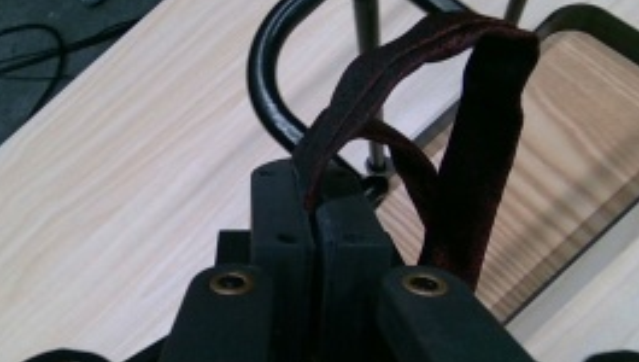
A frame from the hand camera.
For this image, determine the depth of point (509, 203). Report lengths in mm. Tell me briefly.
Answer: Roughly 295 millimetres from the viewpoint.
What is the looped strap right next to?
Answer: The strap is right by the jaws of my gripper.
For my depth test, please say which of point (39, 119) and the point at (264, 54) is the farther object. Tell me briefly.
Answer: Probably point (39, 119).
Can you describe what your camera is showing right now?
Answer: Your dark gripper is over a pale wood-grain surface, with a dark looped strap at its jaws, a curved black bar and metal rods behind it, and a wooden panel with a dark edge to the right.
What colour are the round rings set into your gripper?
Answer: Brass or gold
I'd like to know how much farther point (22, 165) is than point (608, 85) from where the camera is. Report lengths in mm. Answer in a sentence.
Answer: I'd say 63 millimetres.
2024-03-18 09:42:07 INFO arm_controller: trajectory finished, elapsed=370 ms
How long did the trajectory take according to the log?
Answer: 370 ms
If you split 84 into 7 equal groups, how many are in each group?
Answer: There are 12 in each group.
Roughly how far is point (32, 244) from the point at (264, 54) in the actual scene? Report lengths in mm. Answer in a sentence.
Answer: I'd say 286 millimetres.
